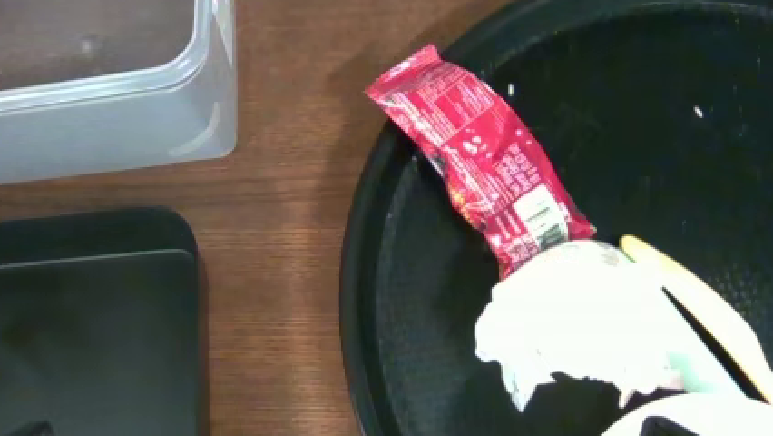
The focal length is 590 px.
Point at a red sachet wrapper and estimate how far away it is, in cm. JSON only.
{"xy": [452, 115], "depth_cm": 27.5}
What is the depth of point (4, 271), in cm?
30.1
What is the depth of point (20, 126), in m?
0.242
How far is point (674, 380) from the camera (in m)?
0.254
